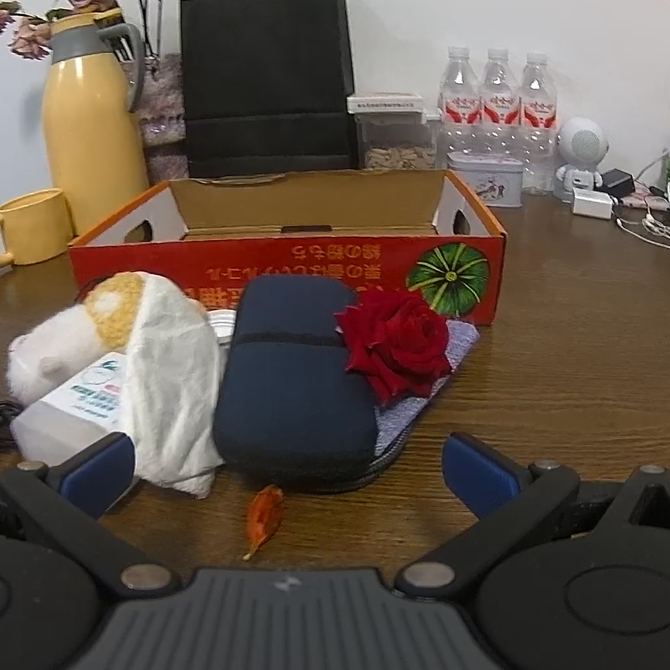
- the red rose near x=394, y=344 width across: 49 millimeters
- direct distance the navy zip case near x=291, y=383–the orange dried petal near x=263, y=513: 60 millimeters
